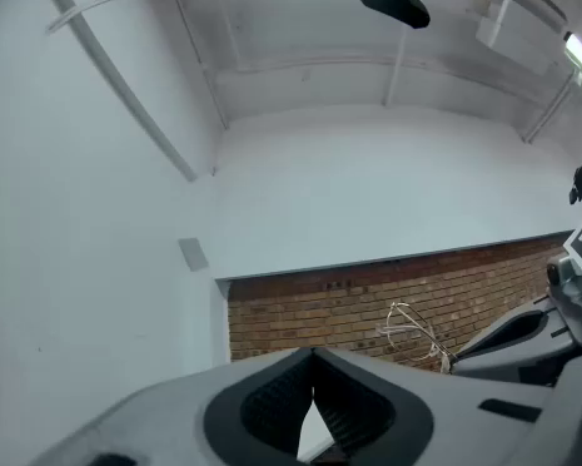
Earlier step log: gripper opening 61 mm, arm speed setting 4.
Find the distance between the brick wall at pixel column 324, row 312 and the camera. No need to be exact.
about 1.1 m
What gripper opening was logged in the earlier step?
61 mm
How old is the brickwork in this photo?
Can't tell from the photo
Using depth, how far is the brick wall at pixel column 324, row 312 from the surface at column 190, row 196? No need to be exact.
about 1.2 m
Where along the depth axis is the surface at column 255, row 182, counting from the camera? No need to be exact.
about 1.5 m
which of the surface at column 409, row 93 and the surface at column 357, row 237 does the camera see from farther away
the surface at column 409, row 93
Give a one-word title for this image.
Workshop
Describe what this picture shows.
A tilted view from a robot's wrist or hand-held gripper shows black ridged fingers at the bottom, with tall white walls, a stretch of exposed brick, some pale loose cables and a white ceiling with pipes beyond.
